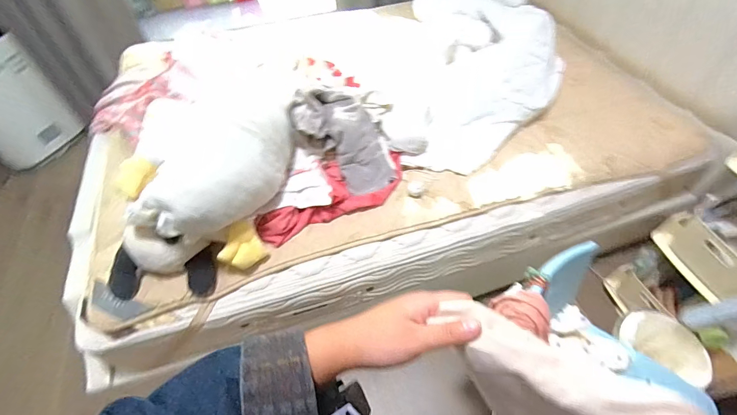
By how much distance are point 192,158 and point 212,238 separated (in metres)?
0.198

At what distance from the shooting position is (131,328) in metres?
0.860

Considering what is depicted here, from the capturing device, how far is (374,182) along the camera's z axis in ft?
3.409

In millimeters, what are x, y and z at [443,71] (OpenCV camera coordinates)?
(255, -463, 1211)

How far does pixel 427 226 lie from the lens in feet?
3.325

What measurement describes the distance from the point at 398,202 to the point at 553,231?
51.3 cm

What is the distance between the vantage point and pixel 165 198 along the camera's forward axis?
29.08 inches

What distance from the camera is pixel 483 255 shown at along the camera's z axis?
106.8cm

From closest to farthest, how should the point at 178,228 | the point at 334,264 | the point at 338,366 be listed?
the point at 338,366 < the point at 178,228 < the point at 334,264

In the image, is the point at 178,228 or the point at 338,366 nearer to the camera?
the point at 338,366

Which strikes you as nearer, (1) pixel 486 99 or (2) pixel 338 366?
(2) pixel 338 366

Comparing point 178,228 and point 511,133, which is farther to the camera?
point 511,133

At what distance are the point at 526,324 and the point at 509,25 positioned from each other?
47.34 inches

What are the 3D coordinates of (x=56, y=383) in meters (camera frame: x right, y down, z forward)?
(-1.149, 0.646, 1.306)

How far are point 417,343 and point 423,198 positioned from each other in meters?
0.798

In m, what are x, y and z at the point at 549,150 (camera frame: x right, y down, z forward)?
(0.576, -0.183, 1.132)

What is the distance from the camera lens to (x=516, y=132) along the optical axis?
1178 millimetres

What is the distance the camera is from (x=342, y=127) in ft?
3.230

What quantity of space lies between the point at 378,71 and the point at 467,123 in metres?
0.364

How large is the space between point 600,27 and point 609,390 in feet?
5.482

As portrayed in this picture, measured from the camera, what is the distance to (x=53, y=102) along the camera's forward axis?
6.525ft

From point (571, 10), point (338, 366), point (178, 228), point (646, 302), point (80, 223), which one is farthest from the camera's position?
point (571, 10)

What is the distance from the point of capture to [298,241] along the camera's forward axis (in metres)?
0.971
